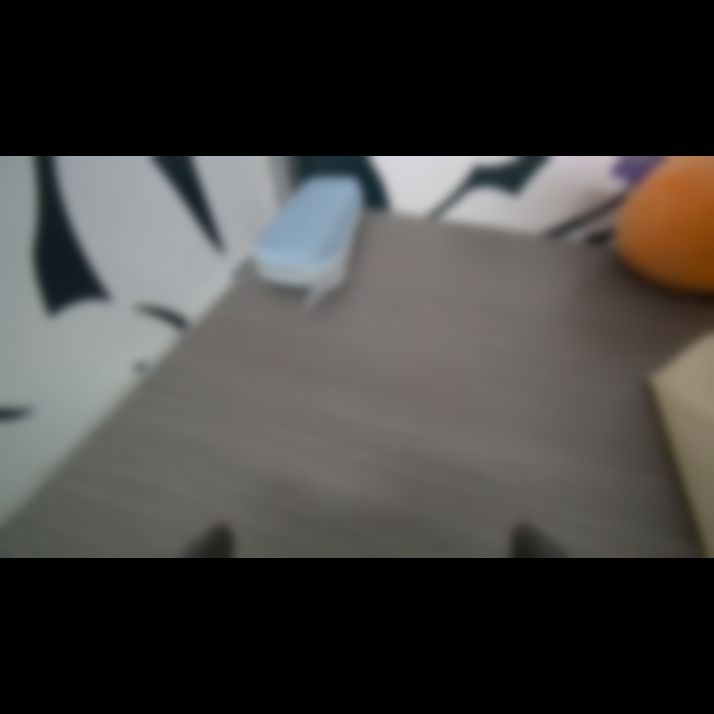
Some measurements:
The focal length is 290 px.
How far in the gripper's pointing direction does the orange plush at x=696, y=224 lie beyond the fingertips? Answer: 19.8 centimeters
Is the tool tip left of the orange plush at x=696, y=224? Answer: Yep
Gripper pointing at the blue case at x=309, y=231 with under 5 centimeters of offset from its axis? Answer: Nope
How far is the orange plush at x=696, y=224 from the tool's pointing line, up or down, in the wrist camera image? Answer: Up 8.8 centimeters
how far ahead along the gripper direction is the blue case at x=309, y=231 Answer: 23.1 centimeters
